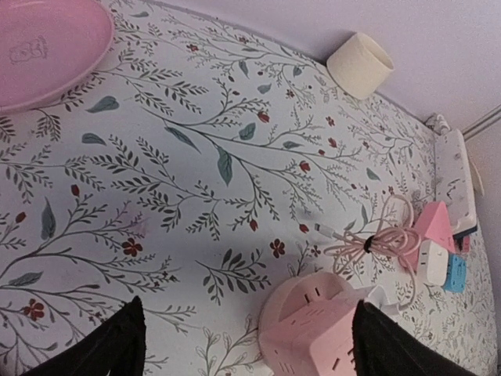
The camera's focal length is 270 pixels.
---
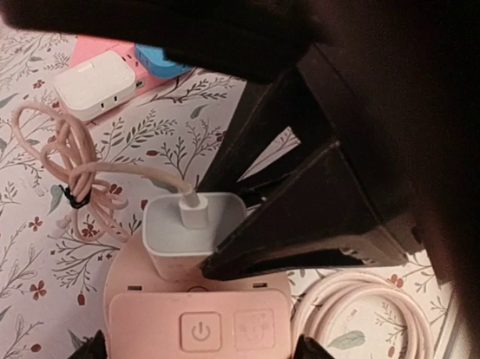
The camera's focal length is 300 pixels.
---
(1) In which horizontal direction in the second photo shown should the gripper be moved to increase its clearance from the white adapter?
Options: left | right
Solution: right
